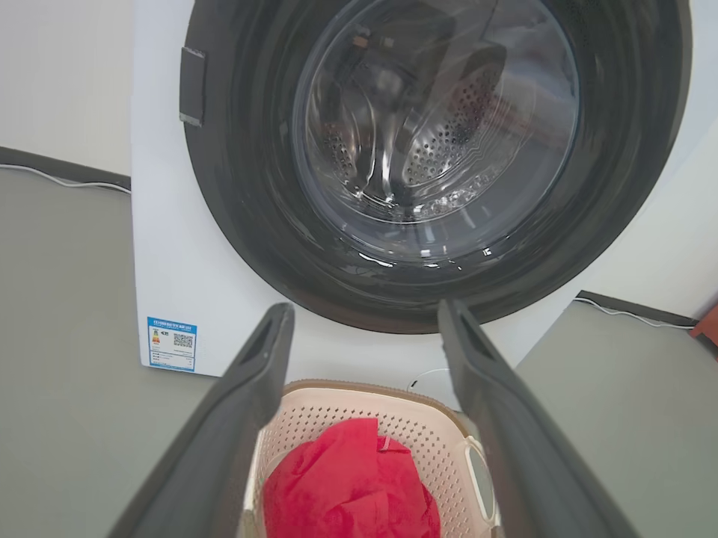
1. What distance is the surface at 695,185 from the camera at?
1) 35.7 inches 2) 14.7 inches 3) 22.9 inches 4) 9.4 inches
1)
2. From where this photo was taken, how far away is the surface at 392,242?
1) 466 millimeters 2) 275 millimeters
1)
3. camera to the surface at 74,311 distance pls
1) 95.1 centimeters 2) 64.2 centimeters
2)
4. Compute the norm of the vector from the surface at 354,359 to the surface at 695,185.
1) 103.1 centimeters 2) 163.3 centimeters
1)
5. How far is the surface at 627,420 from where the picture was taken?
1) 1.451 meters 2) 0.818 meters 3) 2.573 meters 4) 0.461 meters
2)
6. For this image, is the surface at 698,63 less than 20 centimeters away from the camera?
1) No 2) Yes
1)
